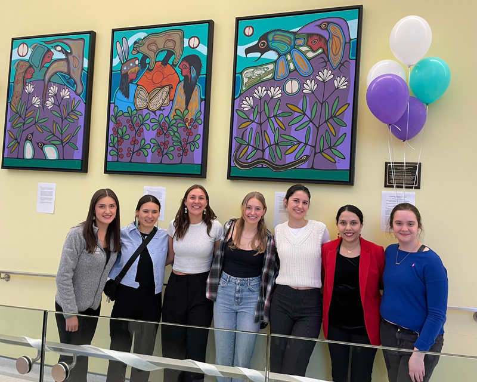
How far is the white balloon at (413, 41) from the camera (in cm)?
240.0
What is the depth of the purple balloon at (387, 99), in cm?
236.9
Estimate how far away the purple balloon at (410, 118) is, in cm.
254.1
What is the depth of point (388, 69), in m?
2.57
